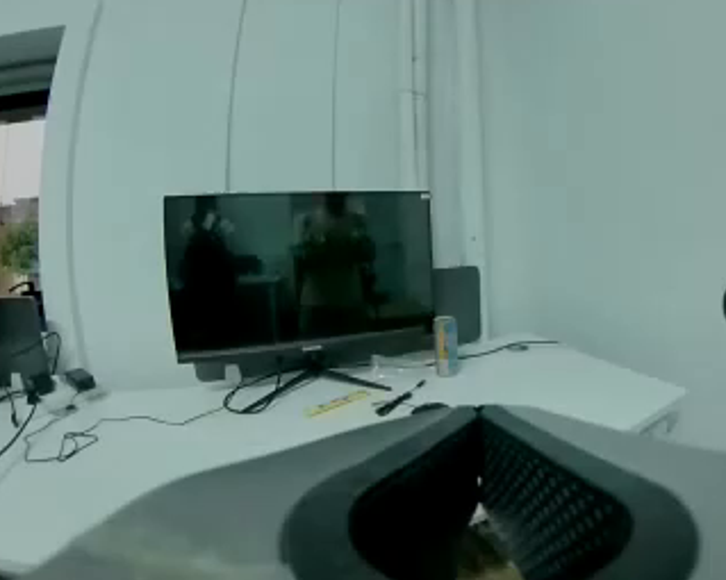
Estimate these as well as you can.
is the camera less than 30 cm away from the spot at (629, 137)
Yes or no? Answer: no
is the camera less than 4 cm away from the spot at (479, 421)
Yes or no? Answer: no
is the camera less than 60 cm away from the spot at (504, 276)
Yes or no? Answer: no
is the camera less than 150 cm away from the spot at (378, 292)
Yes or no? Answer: yes
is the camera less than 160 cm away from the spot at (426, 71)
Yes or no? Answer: yes
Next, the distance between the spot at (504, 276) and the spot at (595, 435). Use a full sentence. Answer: The 3D distance between the spot at (504, 276) and the spot at (595, 435) comes to 109.4 cm.
